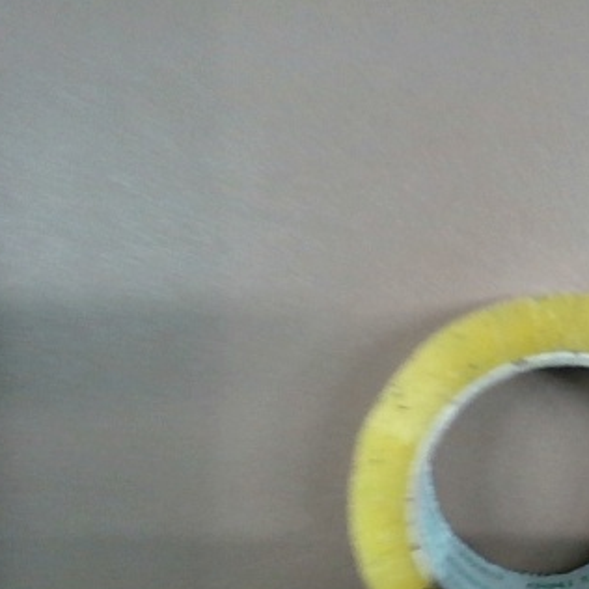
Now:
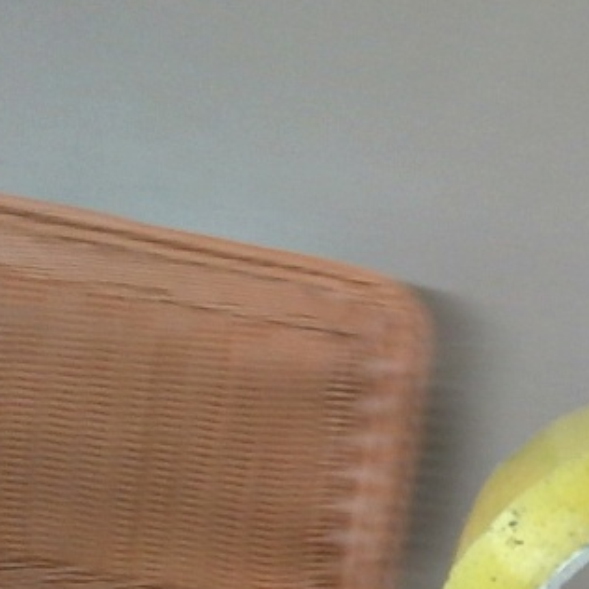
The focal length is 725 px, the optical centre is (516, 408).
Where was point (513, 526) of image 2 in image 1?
moved
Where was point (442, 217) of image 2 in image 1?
out of view
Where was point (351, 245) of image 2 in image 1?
out of view
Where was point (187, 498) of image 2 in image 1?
out of view
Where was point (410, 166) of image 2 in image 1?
out of view
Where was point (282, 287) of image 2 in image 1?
out of view
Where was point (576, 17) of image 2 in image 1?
out of view
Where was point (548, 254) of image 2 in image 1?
out of view
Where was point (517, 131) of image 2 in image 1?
out of view
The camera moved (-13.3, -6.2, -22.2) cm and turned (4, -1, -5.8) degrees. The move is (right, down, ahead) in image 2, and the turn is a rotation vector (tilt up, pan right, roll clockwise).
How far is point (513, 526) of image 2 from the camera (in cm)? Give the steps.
In image 1: it moved, so can't triangulate
Depth by eye ≈ 12.7 cm
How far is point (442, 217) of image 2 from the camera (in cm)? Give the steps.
In image 1: out of view, so can't triangulate
Depth by eye ≈ 42.5 cm
